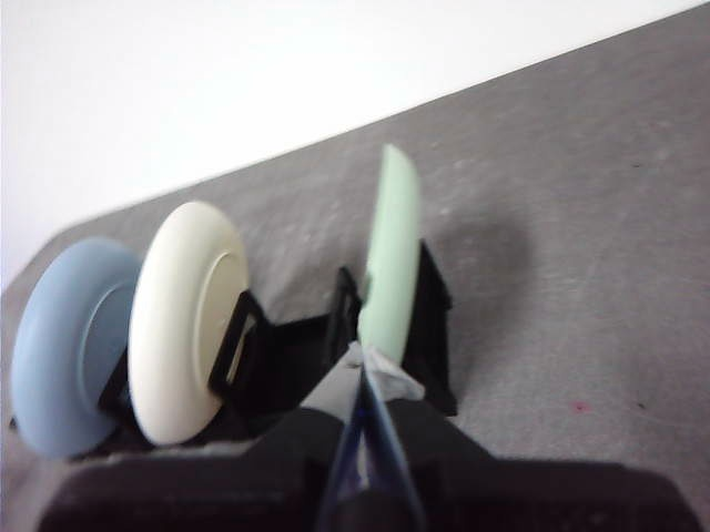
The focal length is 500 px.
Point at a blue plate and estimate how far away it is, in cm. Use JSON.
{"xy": [72, 333], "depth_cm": 39.3}
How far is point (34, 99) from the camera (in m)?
0.83
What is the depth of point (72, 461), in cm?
50.3
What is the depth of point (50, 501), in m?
0.48
